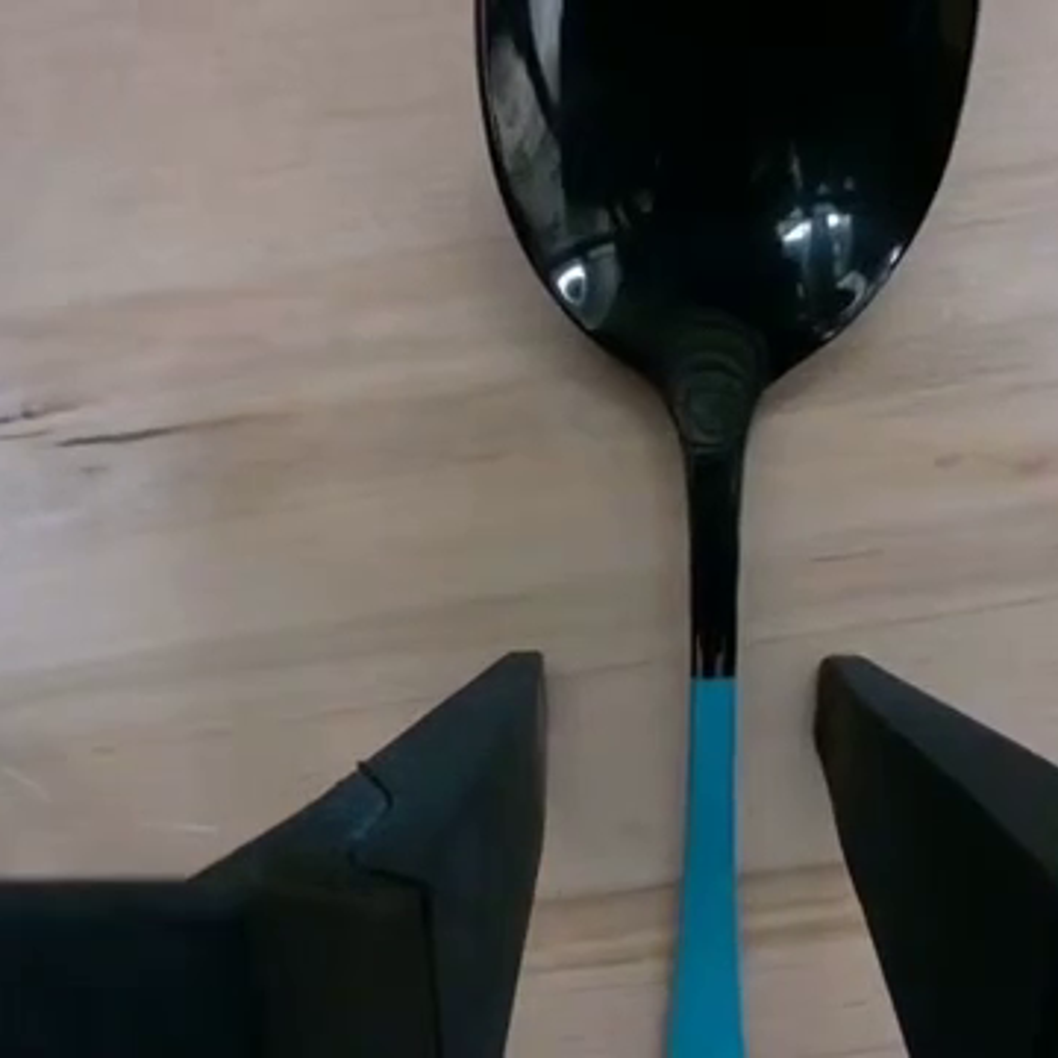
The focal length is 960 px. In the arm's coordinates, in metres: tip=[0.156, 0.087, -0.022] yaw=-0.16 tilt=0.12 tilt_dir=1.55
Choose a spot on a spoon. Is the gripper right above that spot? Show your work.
Spoon: pixel (721, 130)
Going straight down, the gripper lands at: (702, 702)
Offset right in the image ≈ 0.000 m
Offset up in the image ≈ 0.058 m
Image right, in the arm's axes = (cos(yaw), sin(yaw)) = (cos(-0.16), sin(-0.16)) = (0.987, -0.159)
Image up, in the arm's axes = (-sin(yaw), cos(yaw)) = (0.159, 0.987)
Move = offset right · image right + offset up · image up = 0.000 · (0.987, -0.159) + 0.058 · (0.159, 0.987) = (0.009, 0.057) m
Goal = tip + move = (0.156, 0.087) + (0.009, 0.057) = (0.165, 0.144) m
Distance to move = √(0.009² + 0.057²) = 0.058 m
Lined up (within 0.02 m)? 0.058 ≥ 0.02, so no
